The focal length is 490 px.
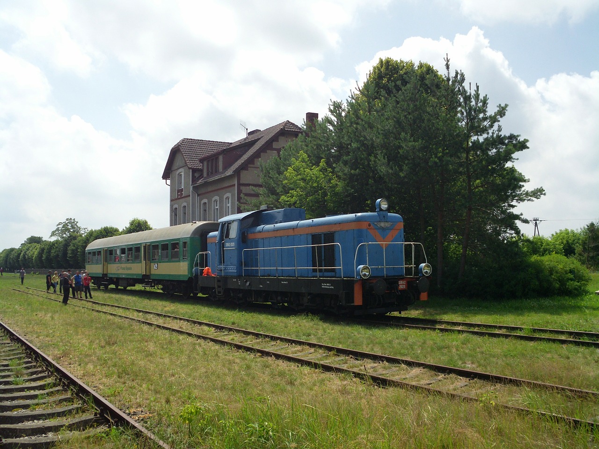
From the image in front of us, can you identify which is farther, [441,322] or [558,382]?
[441,322]

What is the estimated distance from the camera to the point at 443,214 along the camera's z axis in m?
20.0

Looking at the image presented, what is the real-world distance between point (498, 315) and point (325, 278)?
5.67 m

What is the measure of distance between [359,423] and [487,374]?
2.99 metres

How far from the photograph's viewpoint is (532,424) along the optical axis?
17.1ft

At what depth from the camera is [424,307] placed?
17656 mm

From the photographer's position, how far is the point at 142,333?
1273 cm

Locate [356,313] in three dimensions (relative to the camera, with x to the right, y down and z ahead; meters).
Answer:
(1.61, 2.53, 13.86)

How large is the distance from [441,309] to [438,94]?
28.1 feet

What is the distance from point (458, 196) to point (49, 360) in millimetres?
15494

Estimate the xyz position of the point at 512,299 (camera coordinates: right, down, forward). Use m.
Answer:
(7.82, 2.76, 17.95)

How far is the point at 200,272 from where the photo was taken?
20750 millimetres

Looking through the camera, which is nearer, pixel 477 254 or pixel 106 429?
pixel 106 429

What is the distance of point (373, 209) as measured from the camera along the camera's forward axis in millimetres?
22000

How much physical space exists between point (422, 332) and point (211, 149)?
35514 millimetres

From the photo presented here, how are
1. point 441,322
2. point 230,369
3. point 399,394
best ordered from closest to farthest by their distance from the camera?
point 399,394, point 230,369, point 441,322

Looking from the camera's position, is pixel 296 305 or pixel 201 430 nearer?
pixel 201 430

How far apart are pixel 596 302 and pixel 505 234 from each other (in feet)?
12.4

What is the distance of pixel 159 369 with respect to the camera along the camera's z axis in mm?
8609

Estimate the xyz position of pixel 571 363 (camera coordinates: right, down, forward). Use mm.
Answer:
(4675, 2384, 8391)

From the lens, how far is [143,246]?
25.9 m

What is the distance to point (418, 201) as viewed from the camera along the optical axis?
68.6 feet

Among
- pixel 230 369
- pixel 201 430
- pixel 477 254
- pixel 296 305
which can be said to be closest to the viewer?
pixel 201 430
